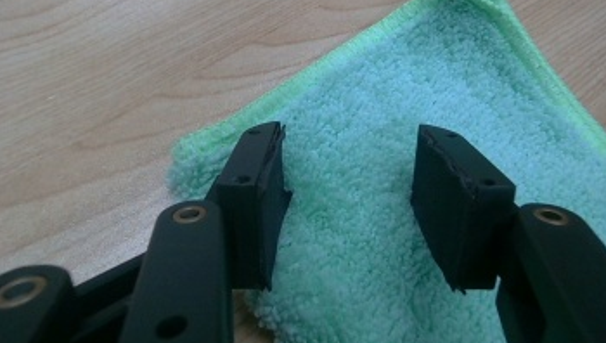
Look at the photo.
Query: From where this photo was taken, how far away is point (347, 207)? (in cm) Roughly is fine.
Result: It's 10 cm away.
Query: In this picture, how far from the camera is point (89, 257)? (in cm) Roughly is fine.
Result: It's roughly 10 cm from the lens.
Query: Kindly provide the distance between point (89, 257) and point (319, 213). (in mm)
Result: Roughly 61 mm in a straight line.
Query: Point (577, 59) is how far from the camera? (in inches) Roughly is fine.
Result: Point (577, 59) sits about 6 in away.
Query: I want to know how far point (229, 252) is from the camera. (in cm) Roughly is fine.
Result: It's roughly 7 cm from the lens.
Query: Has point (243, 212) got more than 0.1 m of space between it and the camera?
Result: No.
